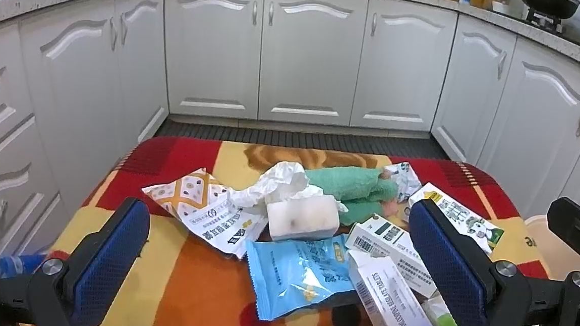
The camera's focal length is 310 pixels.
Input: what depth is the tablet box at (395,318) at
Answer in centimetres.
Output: 19.0 centimetres
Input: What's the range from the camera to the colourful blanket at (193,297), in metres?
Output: 0.235 metres
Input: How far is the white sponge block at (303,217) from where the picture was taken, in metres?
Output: 0.236 metres
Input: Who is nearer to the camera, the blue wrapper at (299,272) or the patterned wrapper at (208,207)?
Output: the blue wrapper
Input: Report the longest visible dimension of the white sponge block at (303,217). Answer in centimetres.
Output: 5.6 centimetres
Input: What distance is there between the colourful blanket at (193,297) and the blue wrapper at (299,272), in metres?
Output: 0.101 metres
